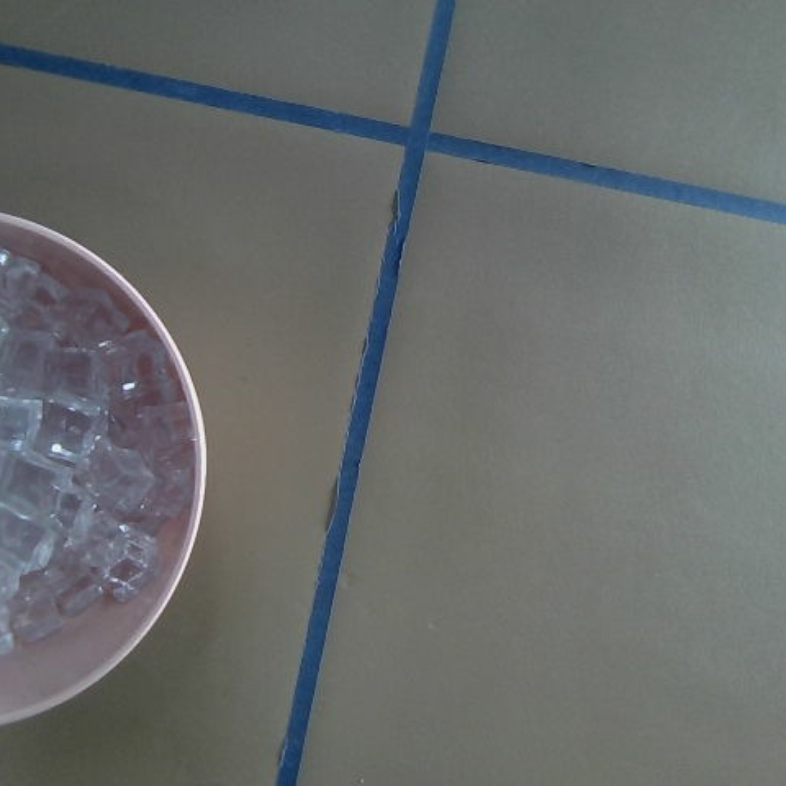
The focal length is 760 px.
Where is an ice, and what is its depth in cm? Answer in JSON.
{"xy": [2, 421], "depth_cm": 32.3}
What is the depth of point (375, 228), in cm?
39.2
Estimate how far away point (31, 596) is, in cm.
33.8
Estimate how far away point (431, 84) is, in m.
0.394
